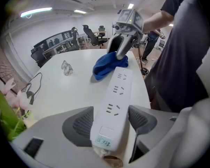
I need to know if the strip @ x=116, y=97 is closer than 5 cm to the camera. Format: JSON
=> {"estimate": false}
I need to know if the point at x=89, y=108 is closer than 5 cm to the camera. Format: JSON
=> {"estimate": false}
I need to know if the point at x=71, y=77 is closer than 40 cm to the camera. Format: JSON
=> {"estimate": true}
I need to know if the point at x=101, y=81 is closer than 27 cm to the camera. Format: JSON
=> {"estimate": true}
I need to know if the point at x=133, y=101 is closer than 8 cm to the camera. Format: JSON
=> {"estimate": false}
